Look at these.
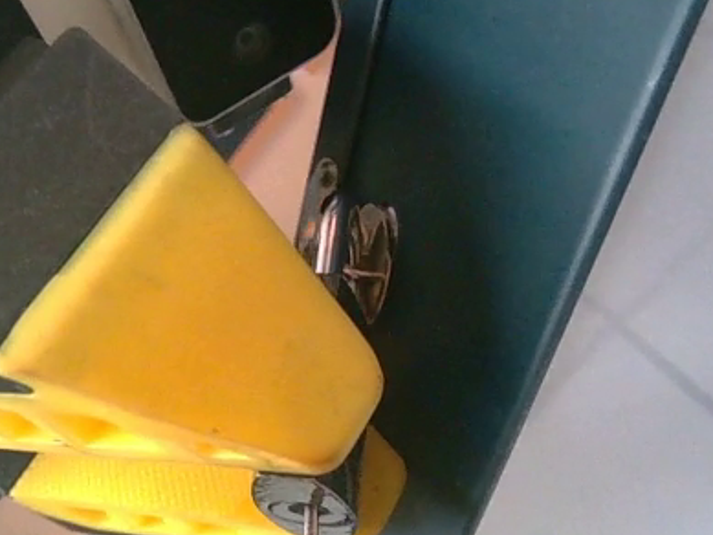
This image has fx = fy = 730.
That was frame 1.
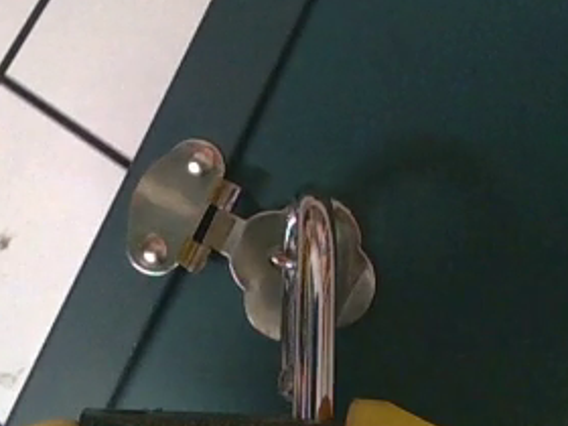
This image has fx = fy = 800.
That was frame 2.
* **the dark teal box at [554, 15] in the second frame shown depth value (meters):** 0.12
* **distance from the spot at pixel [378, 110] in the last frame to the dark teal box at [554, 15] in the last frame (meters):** 0.03
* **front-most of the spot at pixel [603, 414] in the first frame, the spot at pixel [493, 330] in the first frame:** spot at pixel [493, 330] in the first frame
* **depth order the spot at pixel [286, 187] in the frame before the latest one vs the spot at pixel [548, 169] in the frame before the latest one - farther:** spot at pixel [286, 187] in the frame before the latest one
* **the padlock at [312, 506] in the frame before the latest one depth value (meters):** 0.09
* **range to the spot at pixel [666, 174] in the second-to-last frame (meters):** 0.36
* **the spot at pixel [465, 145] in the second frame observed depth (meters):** 0.12
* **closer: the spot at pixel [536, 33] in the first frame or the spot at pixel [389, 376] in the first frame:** spot at pixel [536, 33] in the first frame
